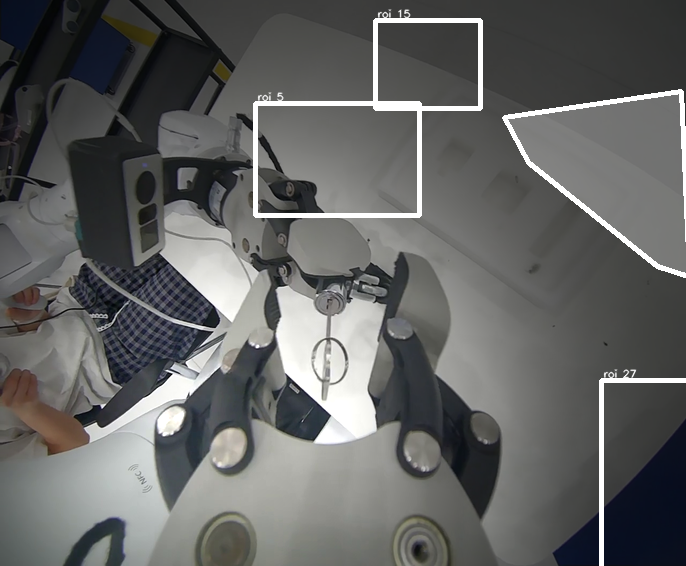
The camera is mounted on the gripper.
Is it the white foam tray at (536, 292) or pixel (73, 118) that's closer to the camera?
the white foam tray at (536, 292)
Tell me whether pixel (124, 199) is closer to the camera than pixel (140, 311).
yes
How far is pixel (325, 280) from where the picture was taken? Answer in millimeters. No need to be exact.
about 157 mm
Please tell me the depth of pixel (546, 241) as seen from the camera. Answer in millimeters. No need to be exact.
about 342 mm
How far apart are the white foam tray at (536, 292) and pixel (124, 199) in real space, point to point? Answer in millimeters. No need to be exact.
about 445 mm
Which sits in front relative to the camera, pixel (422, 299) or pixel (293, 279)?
pixel (422, 299)
